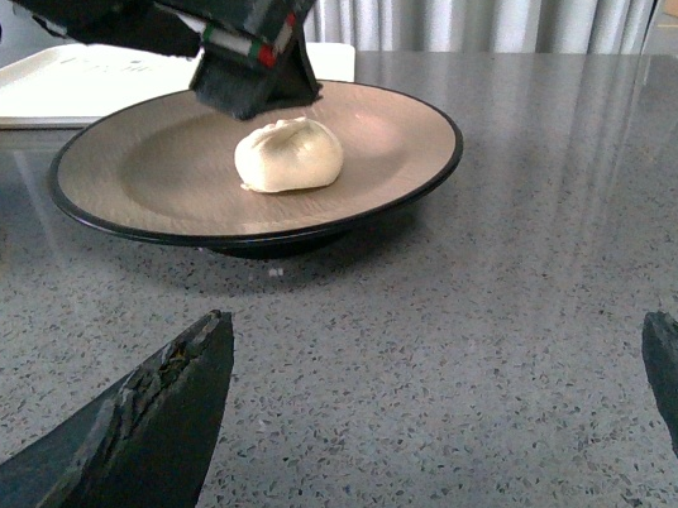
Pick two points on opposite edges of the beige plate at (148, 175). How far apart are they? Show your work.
Actual span ~ 20.1 cm
Edge pixels: (53, 180), (460, 152)
Span in the image = sqrt((460 - 53)**2 + (180 - 152)**2) = 408 px
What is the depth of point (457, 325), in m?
0.23
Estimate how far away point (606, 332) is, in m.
0.22
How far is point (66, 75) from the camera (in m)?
0.56
